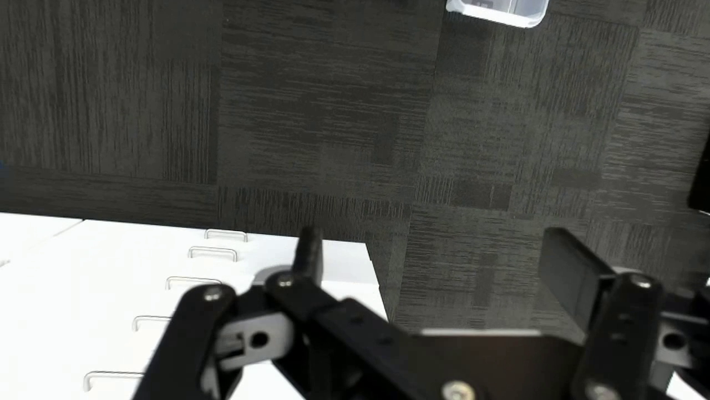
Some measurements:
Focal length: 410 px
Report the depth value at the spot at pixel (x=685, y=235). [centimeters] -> The depth is 143.3 cm.
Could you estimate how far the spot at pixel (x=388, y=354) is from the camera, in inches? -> Somewhere near 3.2 in.
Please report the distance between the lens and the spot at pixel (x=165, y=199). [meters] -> 1.238 m or so.
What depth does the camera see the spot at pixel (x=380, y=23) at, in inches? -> Its depth is about 45.7 in.
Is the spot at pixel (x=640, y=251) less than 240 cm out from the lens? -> Yes.
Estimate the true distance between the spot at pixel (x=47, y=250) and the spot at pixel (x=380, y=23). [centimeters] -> Roughly 101.3 cm.
